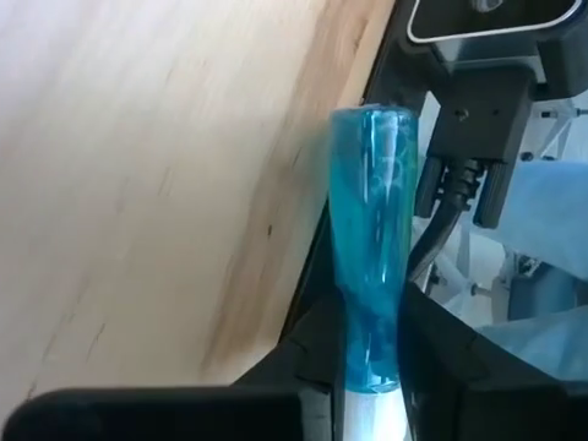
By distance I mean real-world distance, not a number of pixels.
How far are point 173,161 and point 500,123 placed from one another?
0.262 feet

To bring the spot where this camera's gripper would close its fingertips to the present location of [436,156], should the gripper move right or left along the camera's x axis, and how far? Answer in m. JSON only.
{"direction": "right", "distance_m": 0.019}

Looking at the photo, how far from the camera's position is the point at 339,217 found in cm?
8.5

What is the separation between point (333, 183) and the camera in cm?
8.5

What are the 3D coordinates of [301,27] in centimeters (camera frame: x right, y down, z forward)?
(0.2, -4.4, 9.1)

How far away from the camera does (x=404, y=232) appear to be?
8.3 cm

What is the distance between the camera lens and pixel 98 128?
0.225 ft

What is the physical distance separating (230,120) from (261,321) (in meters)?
0.05

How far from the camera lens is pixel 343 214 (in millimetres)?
84

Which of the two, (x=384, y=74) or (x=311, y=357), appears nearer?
(x=311, y=357)

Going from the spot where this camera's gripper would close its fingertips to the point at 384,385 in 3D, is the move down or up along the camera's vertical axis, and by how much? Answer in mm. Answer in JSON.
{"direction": "down", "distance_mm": 17}

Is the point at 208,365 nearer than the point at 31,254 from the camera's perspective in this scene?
No

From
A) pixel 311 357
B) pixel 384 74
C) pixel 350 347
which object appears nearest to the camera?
pixel 311 357

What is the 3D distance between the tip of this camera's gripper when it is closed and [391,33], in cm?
7.2

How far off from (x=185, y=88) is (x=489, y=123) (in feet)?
0.25

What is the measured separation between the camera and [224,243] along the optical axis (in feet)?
0.28

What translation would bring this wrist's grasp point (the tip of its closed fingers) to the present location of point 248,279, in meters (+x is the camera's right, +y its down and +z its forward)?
(-0.032, -0.007, -0.016)

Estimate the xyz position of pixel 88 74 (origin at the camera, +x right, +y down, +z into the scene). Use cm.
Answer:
(-3.3, -2.3, 6.7)

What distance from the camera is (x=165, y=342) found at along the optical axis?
81 millimetres

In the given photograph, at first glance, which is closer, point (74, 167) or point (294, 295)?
point (74, 167)

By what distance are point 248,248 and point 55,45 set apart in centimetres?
4.9

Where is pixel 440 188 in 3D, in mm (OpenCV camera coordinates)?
(41, -9, 107)

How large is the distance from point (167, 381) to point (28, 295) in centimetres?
3.1

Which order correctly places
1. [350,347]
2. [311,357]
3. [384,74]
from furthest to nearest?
[384,74] → [350,347] → [311,357]

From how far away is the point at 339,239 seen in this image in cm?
8.6

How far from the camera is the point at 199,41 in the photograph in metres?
0.08

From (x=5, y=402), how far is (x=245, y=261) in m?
0.05
